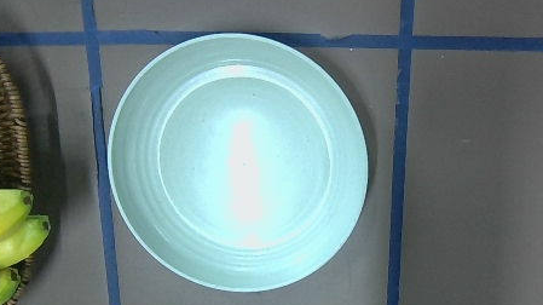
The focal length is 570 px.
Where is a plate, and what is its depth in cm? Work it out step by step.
Pixel: (238, 166)
Endpoints: (109, 162), (367, 162)
Size in the image = 367 − 109 = 258 px
Physical size ≈ 19.6 cm
Depth = focal length × physical size / size in the image = 570 × 19.6 / 258 = 43.3 cm
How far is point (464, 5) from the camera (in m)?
0.415
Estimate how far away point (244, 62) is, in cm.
41.8
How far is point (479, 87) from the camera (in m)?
0.430
